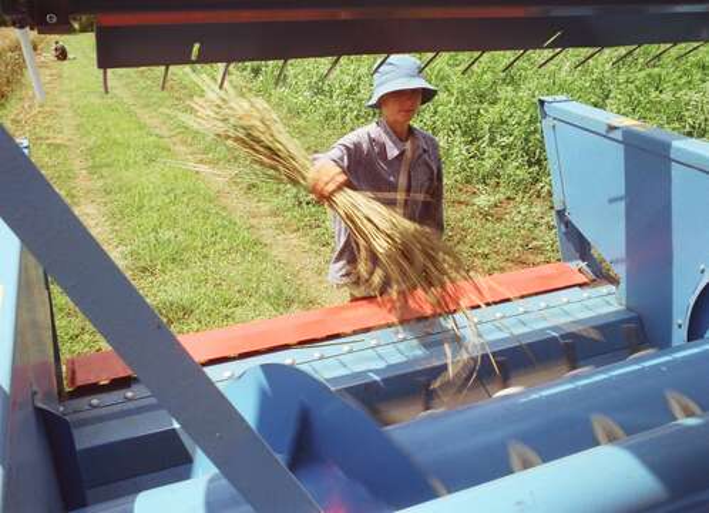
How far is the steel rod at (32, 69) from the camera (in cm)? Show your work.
Endpoints: (22, 28), (42, 102)
Real size ≈ 11.1 cm
Size in pixels = √((42 − 22)² + (102 − 28)²) = 77 px
Focal length ≈ 760 px
Distance from the camera = focal length × real size ÷ size in pixels = 760 × 11.1 ÷ 77 = 109.6 cm
